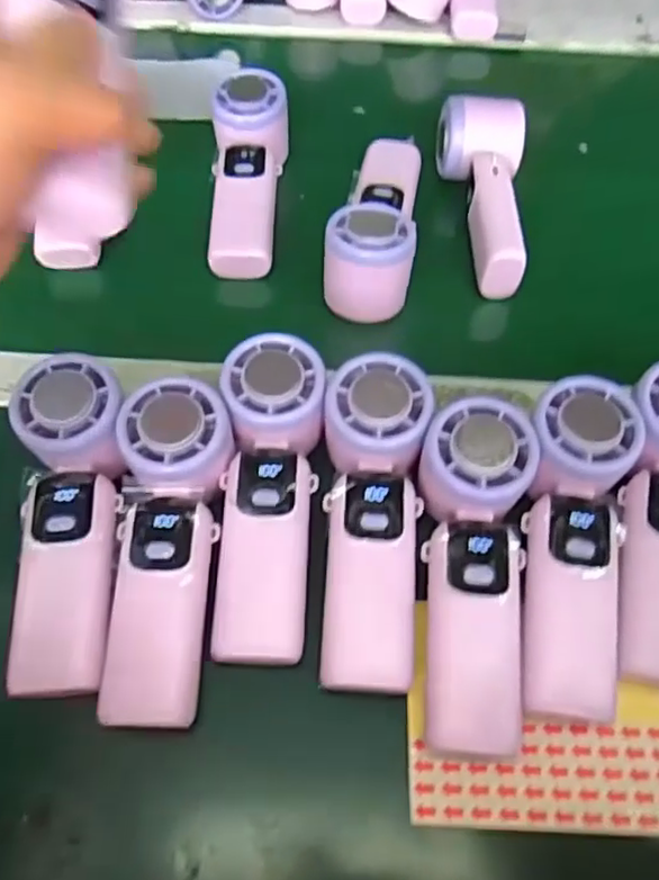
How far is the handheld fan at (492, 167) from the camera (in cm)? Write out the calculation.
Edges: (484, 96), (483, 297)
Actual span ≈ 14.1 cm
Span in the image = sqrt((484 - 483)^2 + (297 - 96)^2) = 201 px
Focal length ≈ 700 px
Depth = focal length * actual span / span in the image = 700 * 14.1 / 201 = 49.1 cm
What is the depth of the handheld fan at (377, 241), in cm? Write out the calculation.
Edges: (379, 138), (368, 323)
Actual span ≈ 12.6 cm
Span in the image = sqrt((379 - 368)^2 + (323 - 138)^2) = 185 px
Depth = focal length * actual span / span in the image = 700 * 12.6 / 185 = 47.7 cm
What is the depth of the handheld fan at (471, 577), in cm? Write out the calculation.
Edges: (482, 397), (460, 756)
Actual span ≈ 17.4 cm
Span in the image = sqrt((482 - 460)^2 + (756 - 397)^2) = 360 px
Depth = focal length * actual span / span in the image = 700 * 17.4 / 360 = 33.8 cm
